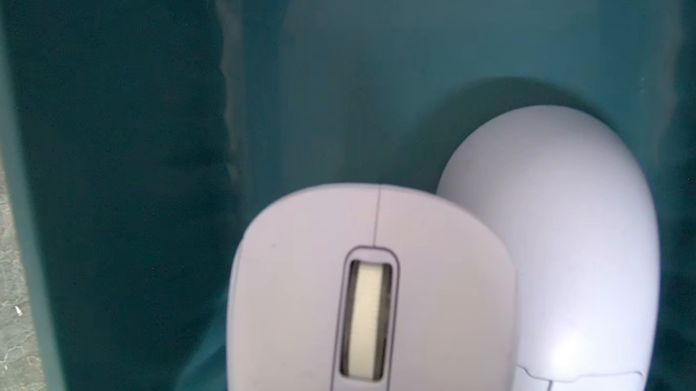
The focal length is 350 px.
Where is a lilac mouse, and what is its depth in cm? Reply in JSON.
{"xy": [369, 361], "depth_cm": 6.3}
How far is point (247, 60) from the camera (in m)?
0.120
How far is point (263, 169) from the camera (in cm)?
12.6
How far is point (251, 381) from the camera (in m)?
0.067
